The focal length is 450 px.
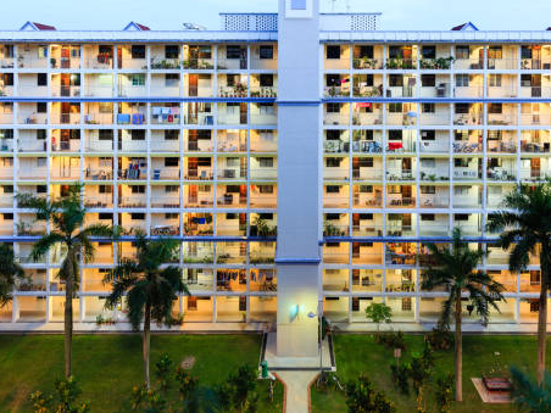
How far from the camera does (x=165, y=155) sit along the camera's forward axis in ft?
120

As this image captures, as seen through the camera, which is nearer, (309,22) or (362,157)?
(309,22)

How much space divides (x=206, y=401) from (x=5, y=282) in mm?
19602

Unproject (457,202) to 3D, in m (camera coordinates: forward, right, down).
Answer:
(36.05, 15.04, -0.31)

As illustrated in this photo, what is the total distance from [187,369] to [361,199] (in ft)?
61.4

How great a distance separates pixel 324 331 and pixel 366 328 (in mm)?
3644

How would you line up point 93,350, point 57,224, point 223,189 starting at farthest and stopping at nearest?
point 223,189, point 93,350, point 57,224

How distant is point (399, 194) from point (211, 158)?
16.0 metres

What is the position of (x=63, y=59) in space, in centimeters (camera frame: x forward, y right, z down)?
(3702, -1728, -1211)

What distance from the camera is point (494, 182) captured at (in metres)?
34.6

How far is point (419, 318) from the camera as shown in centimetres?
3594

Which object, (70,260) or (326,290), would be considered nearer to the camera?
(70,260)

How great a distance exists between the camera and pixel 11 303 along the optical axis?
3828 centimetres

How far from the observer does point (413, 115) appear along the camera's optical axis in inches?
1391

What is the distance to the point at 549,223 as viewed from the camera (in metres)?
22.7

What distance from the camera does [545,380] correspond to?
9.89 metres

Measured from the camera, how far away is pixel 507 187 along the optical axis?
35.9 m

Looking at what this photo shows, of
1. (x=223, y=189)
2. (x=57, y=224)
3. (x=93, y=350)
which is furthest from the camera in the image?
(x=223, y=189)

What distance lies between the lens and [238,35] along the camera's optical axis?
34.9m

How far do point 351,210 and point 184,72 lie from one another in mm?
17473

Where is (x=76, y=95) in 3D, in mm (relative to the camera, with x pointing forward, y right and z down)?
(36732, -16122, -9031)

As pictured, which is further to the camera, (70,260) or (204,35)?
(204,35)

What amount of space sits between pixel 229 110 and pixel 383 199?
1446cm
